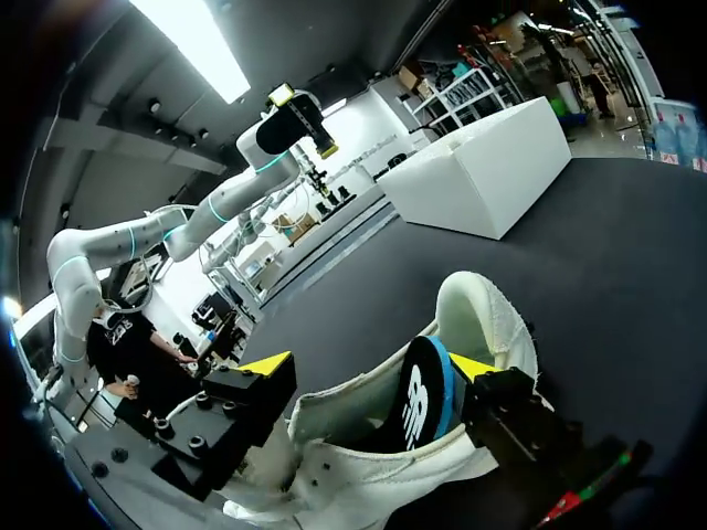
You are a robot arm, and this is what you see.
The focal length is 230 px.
1. How far apart are the black insole near (x=424, y=402) and the surface at (x=299, y=135) in real space, point to point? (Unit: centimeters)
approximately 39.2 cm
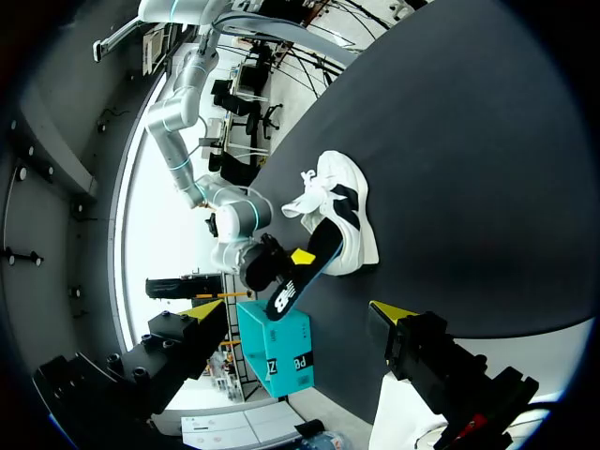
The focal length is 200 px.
2. How far apart are the surface at (x=345, y=355) and the shoe near (x=339, y=211) in real space, point to point? (Unit: centimeters)
approximately 37.2 cm
